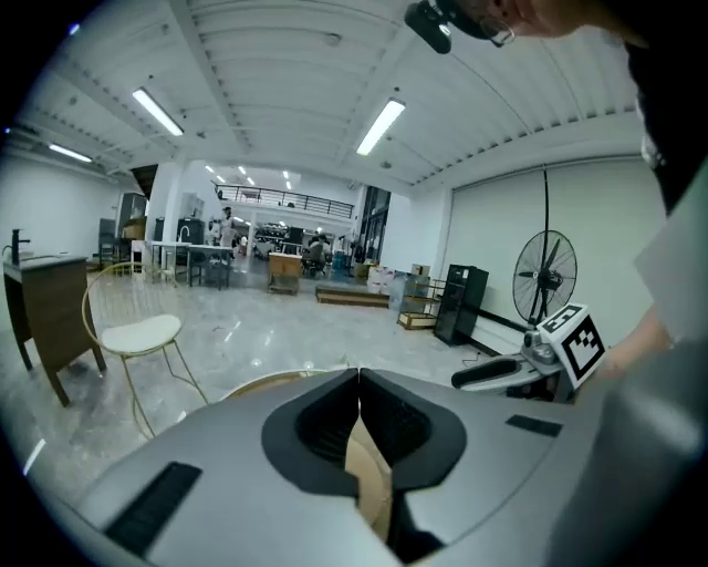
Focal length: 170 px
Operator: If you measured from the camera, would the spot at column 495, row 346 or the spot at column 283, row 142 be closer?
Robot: the spot at column 495, row 346
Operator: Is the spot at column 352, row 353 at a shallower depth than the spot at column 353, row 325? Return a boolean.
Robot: true
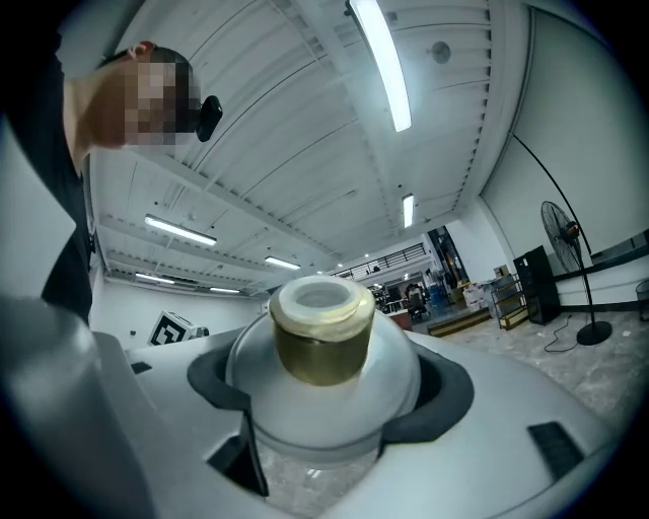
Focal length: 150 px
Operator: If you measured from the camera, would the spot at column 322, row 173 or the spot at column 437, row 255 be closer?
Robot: the spot at column 322, row 173
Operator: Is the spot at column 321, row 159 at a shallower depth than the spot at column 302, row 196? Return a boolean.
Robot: true
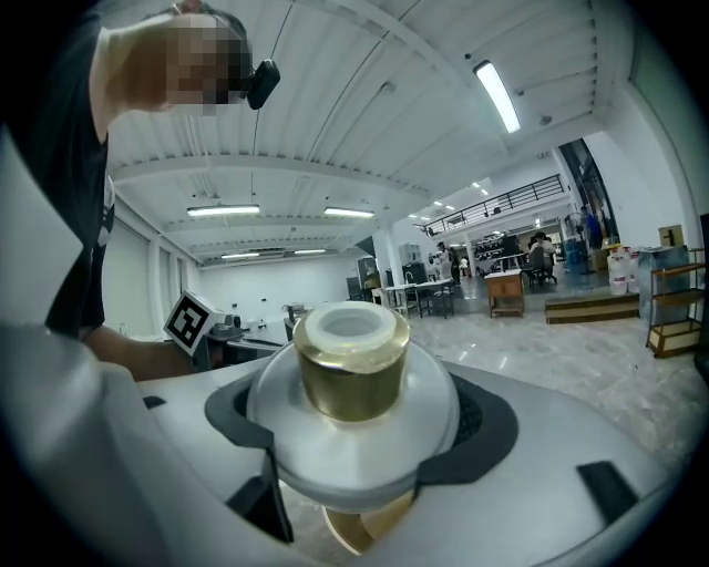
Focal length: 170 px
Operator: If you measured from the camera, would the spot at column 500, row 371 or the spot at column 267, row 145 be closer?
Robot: the spot at column 500, row 371
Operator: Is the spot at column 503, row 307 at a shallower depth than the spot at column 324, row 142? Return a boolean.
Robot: false
